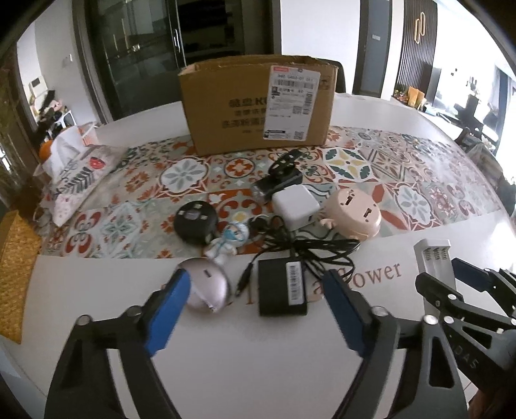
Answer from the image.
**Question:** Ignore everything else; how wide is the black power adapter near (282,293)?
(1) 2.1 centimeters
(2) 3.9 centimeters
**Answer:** (2) 3.9 centimeters

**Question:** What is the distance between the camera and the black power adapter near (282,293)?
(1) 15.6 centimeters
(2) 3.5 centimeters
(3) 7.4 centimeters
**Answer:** (1) 15.6 centimeters

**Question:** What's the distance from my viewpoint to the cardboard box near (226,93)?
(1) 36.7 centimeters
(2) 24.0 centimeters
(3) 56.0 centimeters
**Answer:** (2) 24.0 centimeters

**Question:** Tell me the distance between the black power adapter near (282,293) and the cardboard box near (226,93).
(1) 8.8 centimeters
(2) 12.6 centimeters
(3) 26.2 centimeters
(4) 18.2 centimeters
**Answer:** (3) 26.2 centimeters

